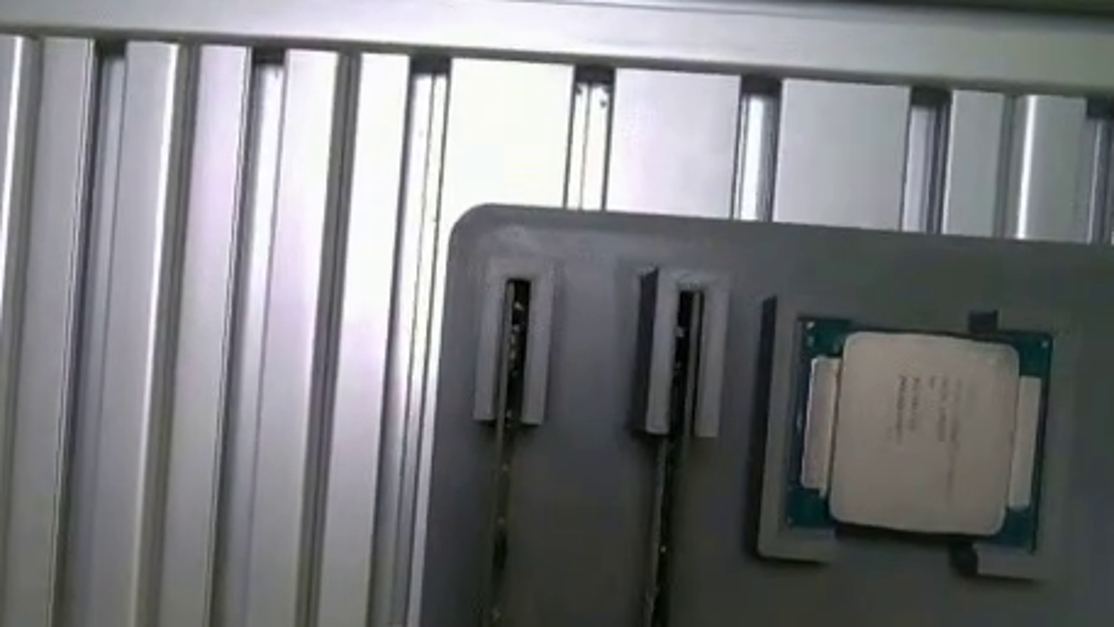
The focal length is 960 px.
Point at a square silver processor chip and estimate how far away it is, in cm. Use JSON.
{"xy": [927, 403], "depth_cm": 20.4}
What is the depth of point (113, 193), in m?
0.241
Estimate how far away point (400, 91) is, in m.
0.234
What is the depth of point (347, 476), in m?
0.235
